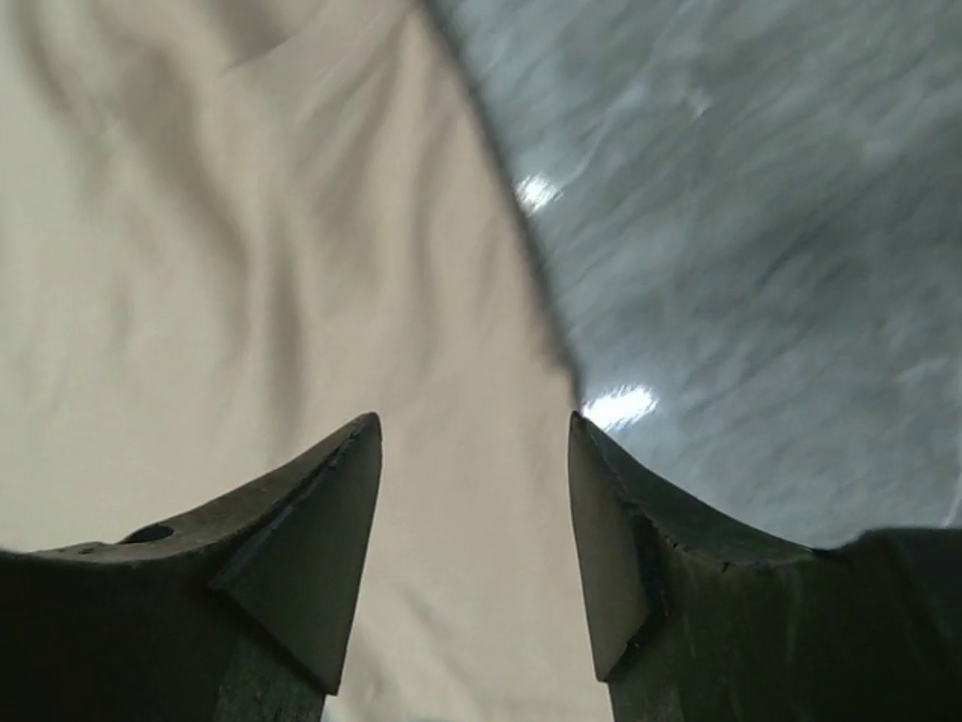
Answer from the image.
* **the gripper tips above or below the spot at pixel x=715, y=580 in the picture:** above
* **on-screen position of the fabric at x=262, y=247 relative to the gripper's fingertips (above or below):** above
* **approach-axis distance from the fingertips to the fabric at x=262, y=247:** 12 cm
